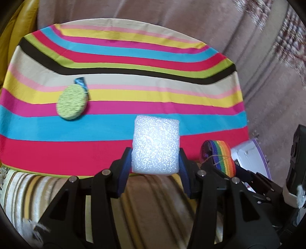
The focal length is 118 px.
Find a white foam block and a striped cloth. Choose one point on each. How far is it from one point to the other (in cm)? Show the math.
White foam block: pixel (156, 145), depth ≈ 10.9 cm
Striped cloth: pixel (122, 63), depth ≈ 40.3 cm
Offset in the image plane ≈ 27.1 cm
Depth offset = 40.3 - 10.9 = 29.4 cm
Total distance = √(offset in the image plane² + depth offset²) = √(27.1² + 29.4²) = 40.0 cm
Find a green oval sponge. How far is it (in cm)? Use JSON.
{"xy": [72, 103], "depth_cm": 20.0}
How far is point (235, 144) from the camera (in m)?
0.31
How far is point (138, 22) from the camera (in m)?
0.43
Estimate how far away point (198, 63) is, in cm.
52.9
